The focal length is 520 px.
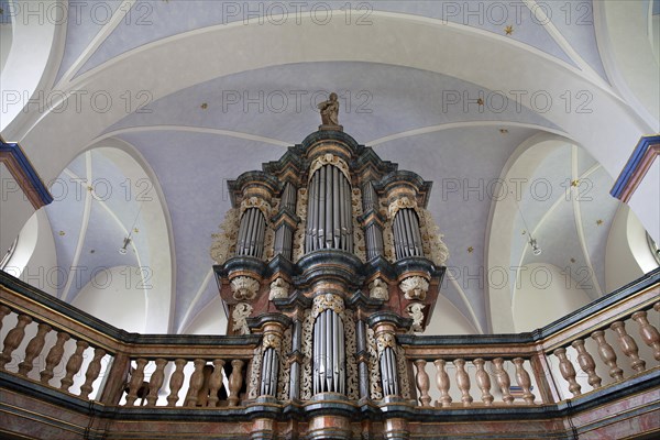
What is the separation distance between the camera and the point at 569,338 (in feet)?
18.2

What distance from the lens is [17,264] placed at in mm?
12172

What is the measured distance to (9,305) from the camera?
494 centimetres

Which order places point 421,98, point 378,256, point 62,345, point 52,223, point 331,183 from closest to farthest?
point 62,345 → point 378,256 → point 331,183 → point 421,98 → point 52,223

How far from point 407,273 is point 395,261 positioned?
0.38 metres

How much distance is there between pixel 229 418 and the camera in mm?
5211

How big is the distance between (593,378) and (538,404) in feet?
2.06

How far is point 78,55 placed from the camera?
833cm

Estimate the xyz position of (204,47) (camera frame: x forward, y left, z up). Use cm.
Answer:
(938, 227, 311)

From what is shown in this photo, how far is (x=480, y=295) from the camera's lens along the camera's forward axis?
12648mm

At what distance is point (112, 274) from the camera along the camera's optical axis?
14594 mm

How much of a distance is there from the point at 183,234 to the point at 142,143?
2764mm

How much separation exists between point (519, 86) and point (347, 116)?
3902 millimetres

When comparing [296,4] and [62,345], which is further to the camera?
[296,4]

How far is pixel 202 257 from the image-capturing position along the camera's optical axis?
13.0 m

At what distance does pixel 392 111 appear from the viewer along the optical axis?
11.5 m

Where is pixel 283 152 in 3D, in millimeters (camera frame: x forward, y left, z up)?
(12328, 1109, 1605)

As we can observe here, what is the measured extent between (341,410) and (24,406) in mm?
2867

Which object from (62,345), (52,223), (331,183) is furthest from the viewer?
(52,223)

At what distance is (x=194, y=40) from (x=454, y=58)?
474 cm

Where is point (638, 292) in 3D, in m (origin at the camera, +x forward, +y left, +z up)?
(5.08, -3.01, -0.70)

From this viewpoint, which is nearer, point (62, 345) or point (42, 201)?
point (62, 345)
